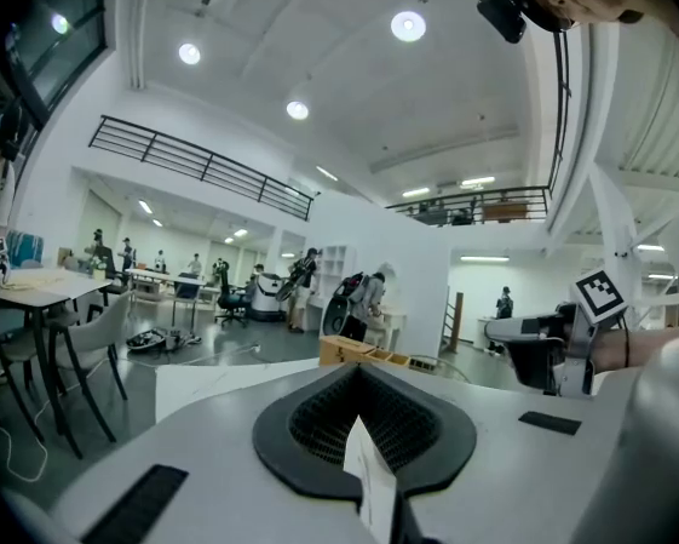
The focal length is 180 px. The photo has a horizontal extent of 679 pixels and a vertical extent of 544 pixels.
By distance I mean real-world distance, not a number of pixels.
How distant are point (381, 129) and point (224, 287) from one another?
6328 mm

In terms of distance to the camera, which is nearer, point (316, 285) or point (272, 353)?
point (272, 353)

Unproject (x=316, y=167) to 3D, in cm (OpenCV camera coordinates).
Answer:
(-89.0, -384.3, 626.2)

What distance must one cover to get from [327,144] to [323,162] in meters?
0.714

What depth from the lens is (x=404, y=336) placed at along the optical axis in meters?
2.741

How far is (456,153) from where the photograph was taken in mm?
4995

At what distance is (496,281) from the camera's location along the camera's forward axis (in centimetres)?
385.2

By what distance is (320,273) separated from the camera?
422.1 cm

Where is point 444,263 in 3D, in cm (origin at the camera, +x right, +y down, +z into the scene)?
(159.8, -13.2, 253.3)

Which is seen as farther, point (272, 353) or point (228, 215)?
point (228, 215)

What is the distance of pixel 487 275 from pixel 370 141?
18.926 ft

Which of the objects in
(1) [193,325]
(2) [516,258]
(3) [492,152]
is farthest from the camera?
(3) [492,152]

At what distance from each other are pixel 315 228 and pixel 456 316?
416.6 cm

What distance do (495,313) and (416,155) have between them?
5.777 meters

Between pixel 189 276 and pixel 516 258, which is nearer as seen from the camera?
pixel 189 276

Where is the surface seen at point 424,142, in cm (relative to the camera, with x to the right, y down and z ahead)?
(281.5, -445.6, 511.4)

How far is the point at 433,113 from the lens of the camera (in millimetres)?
3916

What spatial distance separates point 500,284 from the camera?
12.414 feet

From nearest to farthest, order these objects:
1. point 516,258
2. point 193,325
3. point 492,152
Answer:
point 193,325
point 516,258
point 492,152

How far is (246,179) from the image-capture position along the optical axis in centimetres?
435.8

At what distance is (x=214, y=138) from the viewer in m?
3.610

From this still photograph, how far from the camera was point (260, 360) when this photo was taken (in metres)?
2.015

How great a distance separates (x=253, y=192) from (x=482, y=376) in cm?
613.5
